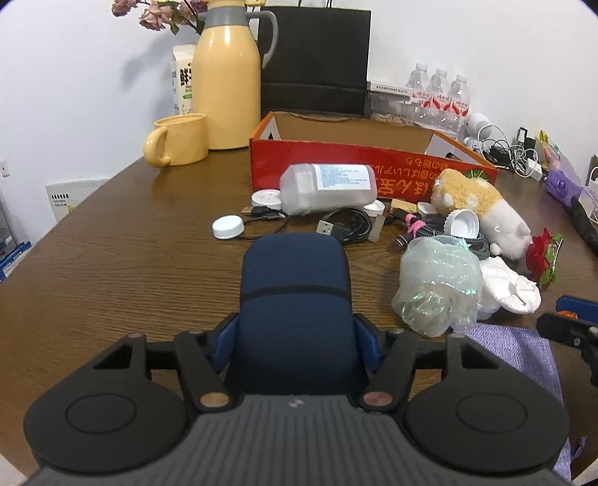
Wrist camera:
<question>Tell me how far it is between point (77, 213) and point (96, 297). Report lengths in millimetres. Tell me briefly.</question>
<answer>The Euclidean distance from point (77, 213) to point (96, 297) measures 203 mm.</answer>
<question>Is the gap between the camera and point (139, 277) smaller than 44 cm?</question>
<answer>yes</answer>
